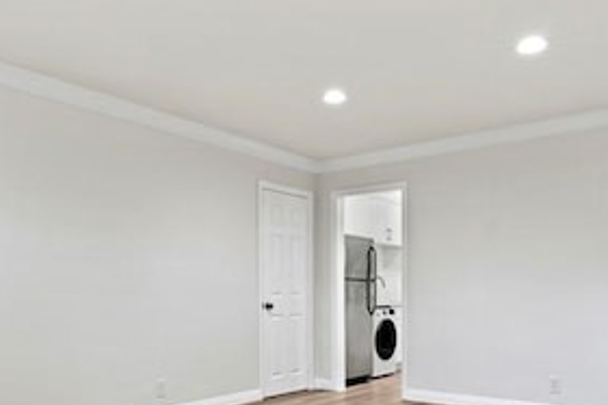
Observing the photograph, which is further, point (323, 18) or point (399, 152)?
point (399, 152)

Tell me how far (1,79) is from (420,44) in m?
2.63

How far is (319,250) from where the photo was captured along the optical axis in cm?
606

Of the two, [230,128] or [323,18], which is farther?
[230,128]

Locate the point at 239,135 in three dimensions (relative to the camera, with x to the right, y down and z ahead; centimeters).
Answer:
(-61, -57, 524)

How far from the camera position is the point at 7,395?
331 cm

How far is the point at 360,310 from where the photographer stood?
21.2 feet

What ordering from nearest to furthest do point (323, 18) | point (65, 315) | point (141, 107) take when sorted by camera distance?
point (323, 18) < point (65, 315) < point (141, 107)

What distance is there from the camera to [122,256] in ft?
13.7

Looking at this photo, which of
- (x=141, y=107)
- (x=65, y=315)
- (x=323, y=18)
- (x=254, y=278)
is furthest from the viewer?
(x=254, y=278)

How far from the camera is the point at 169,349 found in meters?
4.37

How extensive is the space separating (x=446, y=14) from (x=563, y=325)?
9.22ft

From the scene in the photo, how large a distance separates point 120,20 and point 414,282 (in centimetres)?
348

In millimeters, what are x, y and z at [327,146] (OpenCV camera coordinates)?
(222, -496, 5581)

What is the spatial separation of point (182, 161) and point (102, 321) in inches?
61.2

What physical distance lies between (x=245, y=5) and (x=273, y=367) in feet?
11.8

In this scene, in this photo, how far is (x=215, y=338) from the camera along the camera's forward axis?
15.7 ft

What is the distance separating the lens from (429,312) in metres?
5.17

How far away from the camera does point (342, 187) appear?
19.7ft

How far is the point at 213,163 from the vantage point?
199 inches

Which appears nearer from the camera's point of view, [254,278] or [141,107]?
[141,107]

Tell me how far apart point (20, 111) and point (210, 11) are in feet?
5.24

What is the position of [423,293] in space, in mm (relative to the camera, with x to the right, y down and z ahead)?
(1146, 915, 5237)
